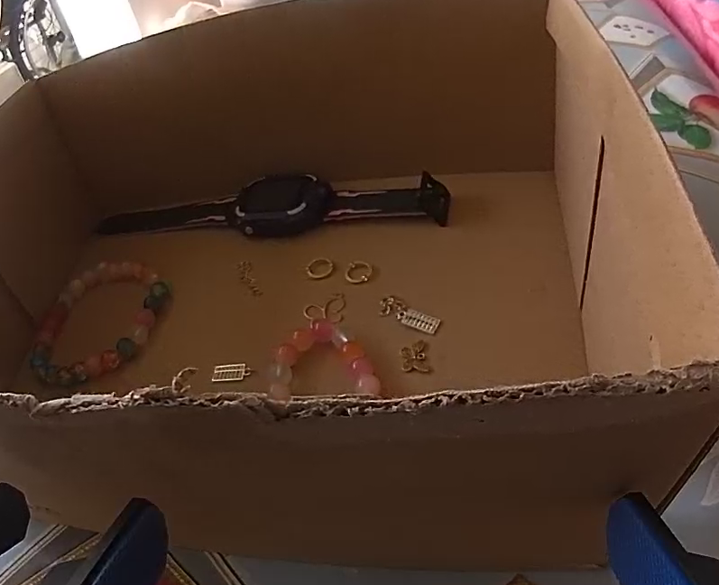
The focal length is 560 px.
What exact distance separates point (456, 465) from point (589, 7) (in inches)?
19.46

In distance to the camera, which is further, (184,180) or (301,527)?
(184,180)

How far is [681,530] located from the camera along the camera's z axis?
0.458 ft

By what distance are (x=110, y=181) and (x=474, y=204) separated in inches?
8.97

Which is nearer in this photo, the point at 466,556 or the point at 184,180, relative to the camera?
the point at 466,556

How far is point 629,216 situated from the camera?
0.465ft

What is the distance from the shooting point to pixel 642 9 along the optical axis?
415 millimetres

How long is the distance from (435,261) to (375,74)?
4.01 inches

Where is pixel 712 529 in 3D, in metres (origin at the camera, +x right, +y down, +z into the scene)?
(0.108, 0.070, 0.136)

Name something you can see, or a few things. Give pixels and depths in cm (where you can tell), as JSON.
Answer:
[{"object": "small pink bracelet", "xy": [322, 357]}, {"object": "box", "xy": [374, 472], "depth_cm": 10.2}]

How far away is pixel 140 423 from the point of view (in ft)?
0.322

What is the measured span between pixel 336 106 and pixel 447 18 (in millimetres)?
75

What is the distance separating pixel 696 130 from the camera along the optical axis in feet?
0.881

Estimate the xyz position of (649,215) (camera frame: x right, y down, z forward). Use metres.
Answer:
(0.069, -0.020, 0.122)

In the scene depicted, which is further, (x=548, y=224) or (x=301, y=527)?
(x=548, y=224)

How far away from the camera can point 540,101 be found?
26.7 cm

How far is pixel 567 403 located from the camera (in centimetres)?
7.7

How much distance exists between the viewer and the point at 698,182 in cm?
24.1
